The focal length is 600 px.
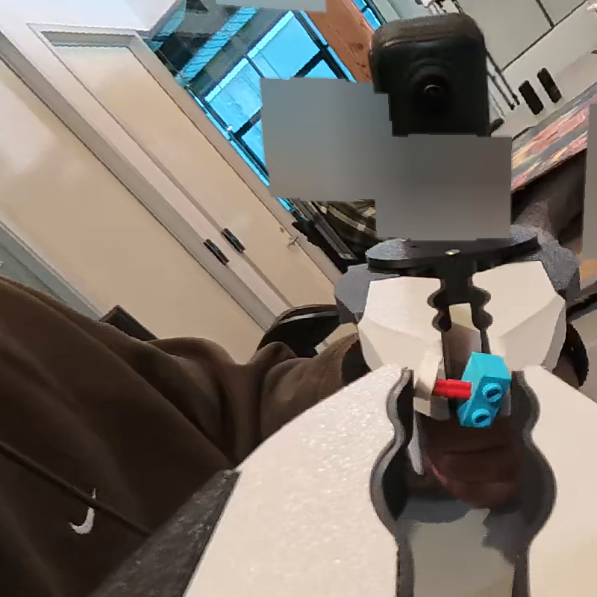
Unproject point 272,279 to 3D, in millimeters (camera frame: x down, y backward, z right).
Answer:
(-68, -3906, -123)

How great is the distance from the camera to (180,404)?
43.0 centimetres

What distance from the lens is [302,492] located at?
9.0 centimetres

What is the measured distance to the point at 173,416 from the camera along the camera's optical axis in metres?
0.40

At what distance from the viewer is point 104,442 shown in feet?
1.24

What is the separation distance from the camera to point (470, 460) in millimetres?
235

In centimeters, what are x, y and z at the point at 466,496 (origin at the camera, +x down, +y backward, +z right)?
(8.8, -24.5, 7.2)

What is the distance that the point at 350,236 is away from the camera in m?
2.13

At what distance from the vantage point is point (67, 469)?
35.2cm

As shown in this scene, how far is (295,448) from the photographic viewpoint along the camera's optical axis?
3.96 inches

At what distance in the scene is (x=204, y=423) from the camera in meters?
0.42
